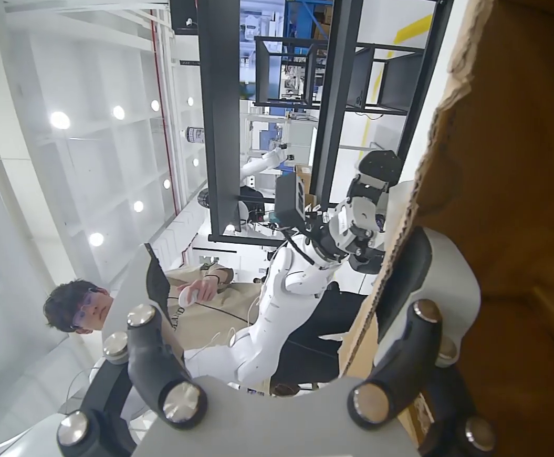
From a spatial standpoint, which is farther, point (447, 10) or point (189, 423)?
point (447, 10)

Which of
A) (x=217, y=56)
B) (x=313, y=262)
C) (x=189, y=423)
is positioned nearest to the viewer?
(x=189, y=423)

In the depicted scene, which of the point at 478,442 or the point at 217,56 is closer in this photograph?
the point at 478,442

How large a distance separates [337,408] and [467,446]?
0.037 metres

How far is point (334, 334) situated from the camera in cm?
90.2

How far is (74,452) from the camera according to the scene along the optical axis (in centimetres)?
6.2

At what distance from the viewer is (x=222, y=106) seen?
0.720m

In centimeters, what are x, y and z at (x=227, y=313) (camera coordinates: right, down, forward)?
(-17.9, 31.1, 91.2)

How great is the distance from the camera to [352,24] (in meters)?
0.524

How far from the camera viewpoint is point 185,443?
0.061m

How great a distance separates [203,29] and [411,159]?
0.573 meters

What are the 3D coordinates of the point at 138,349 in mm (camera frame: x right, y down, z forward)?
(-38, 33, 71)

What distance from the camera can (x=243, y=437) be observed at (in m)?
0.061

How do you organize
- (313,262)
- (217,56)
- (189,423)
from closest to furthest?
(189,423)
(313,262)
(217,56)

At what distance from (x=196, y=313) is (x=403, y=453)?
3.186 feet

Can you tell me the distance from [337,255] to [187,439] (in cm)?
34.2

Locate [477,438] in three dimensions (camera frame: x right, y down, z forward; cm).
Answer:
(5.2, 5.5, 6.2)

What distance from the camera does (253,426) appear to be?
6.2cm

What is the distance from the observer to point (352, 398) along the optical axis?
0.062 meters

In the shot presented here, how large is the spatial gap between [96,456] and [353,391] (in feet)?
0.217

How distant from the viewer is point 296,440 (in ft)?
0.198

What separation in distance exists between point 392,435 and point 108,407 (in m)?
0.076
